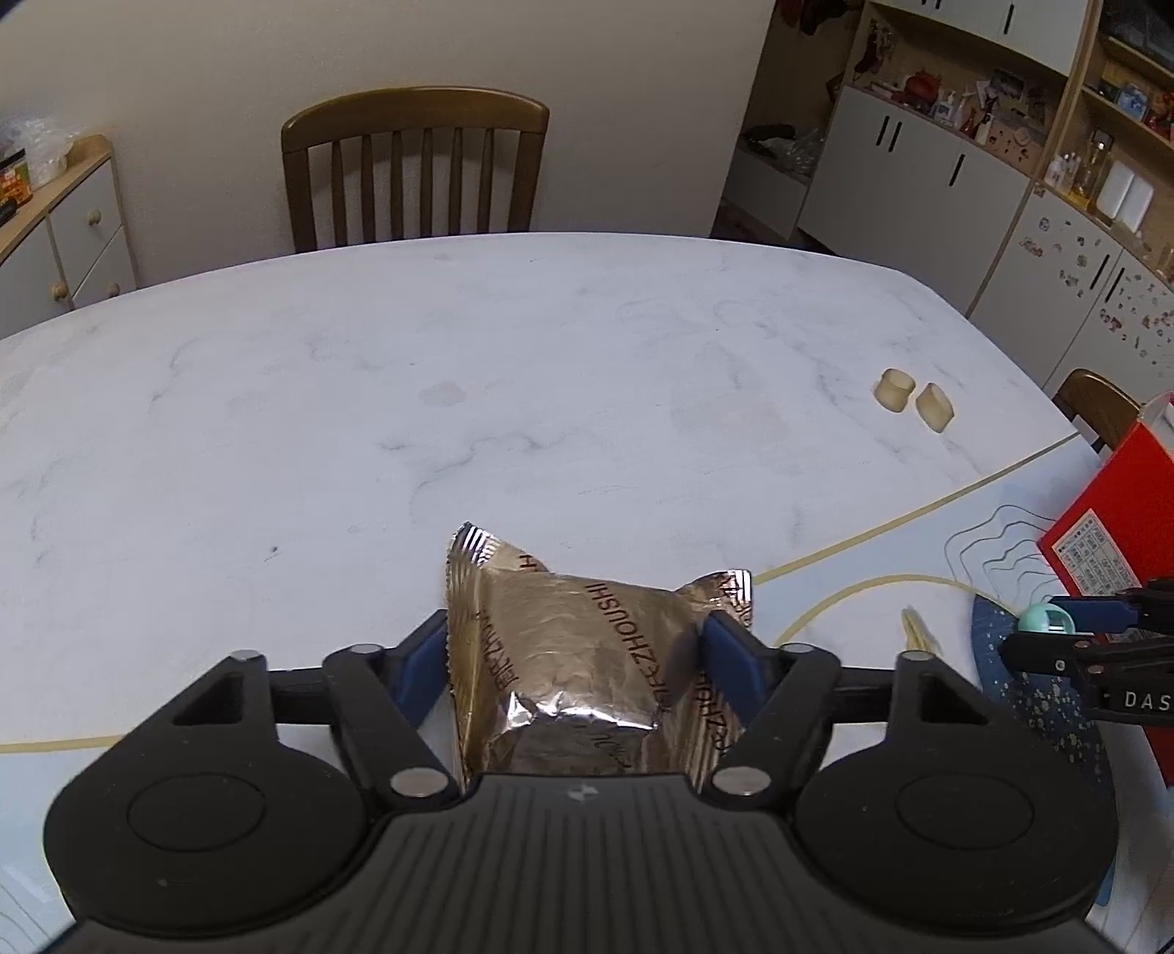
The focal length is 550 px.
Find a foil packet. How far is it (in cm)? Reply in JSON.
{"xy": [569, 674], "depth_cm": 12.0}
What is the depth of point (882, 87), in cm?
170.7
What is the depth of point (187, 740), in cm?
5.6
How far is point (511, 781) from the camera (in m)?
0.06
